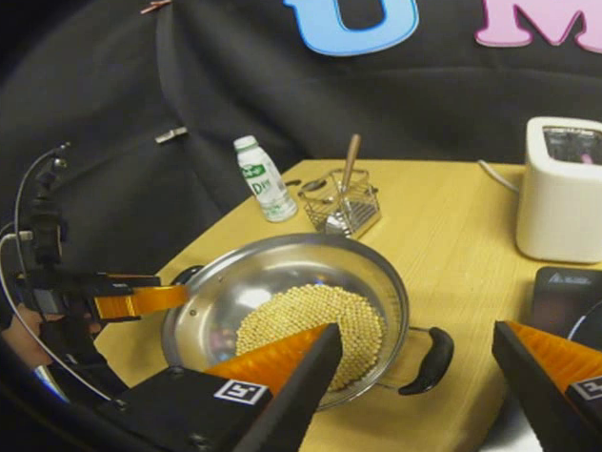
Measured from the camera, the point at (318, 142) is 0.779 m away.
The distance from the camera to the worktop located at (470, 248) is 0.323 m.
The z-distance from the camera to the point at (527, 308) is 0.216 m.
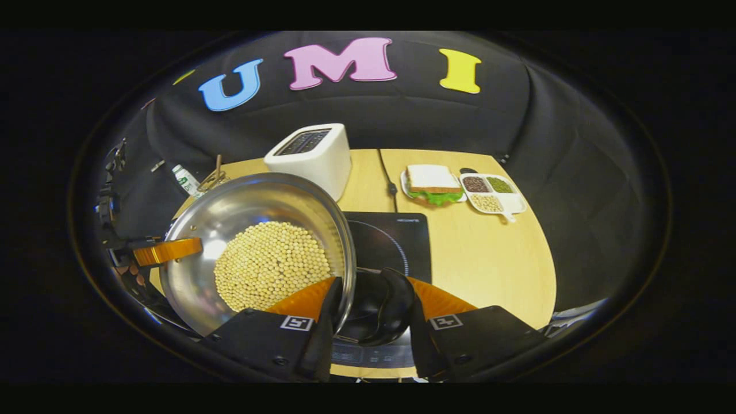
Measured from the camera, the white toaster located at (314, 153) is 0.241 m away.
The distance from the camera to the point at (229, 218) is 0.191 m.
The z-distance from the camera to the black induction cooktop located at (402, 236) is 0.256 m.
